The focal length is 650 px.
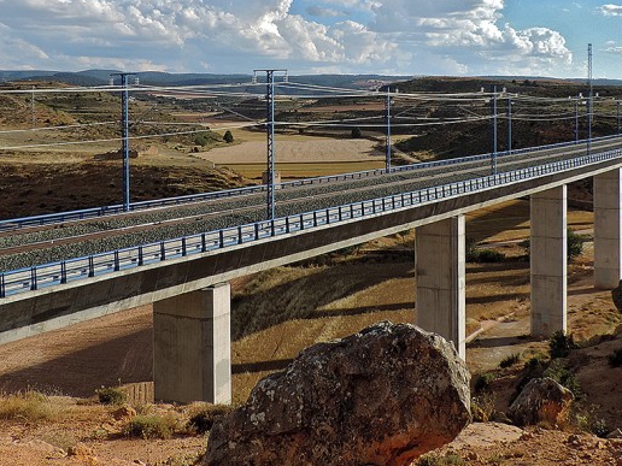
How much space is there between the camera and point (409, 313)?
45.5 metres

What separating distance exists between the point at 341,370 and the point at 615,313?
131ft

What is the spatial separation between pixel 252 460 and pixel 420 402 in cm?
267

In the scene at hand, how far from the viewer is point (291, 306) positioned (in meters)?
47.7

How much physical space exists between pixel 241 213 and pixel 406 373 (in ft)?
67.0

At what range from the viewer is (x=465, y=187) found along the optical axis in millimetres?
35343

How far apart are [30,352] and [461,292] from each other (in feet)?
83.8

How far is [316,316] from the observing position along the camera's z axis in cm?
4553

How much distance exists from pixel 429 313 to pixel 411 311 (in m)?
9.77

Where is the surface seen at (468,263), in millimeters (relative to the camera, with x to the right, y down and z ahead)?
(14459, 2618, 60849)

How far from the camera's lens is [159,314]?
23578mm

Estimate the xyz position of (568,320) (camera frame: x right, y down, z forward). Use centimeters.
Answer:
(1700, 567, 4423)

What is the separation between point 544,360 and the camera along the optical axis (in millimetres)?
32006

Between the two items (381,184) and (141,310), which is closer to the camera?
(381,184)

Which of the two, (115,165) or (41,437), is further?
(115,165)

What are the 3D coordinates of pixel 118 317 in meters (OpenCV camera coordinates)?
(-13.81, 5.91, 48.08)

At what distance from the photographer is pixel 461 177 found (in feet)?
135

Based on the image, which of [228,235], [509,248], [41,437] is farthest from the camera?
[509,248]

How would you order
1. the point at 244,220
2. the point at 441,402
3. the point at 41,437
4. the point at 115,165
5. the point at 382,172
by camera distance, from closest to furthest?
the point at 441,402, the point at 41,437, the point at 244,220, the point at 382,172, the point at 115,165

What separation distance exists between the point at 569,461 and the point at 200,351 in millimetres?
12701

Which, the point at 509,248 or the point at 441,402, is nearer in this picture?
the point at 441,402

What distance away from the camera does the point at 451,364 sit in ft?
32.7

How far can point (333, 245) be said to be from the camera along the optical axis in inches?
1119
